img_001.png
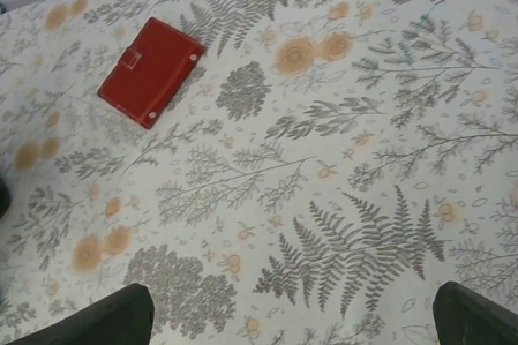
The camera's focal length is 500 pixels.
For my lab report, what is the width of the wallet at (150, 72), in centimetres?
About 10.3 cm.

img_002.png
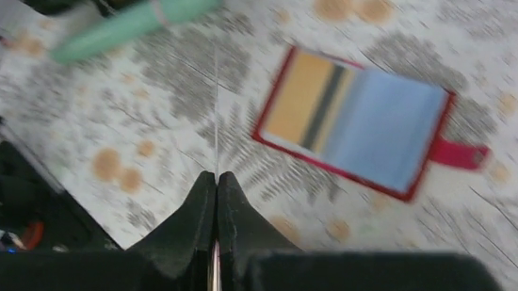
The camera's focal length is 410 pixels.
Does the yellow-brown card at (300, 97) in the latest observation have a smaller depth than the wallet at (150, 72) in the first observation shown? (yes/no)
Yes.

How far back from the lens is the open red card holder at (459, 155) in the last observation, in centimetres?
About 33.6 cm.

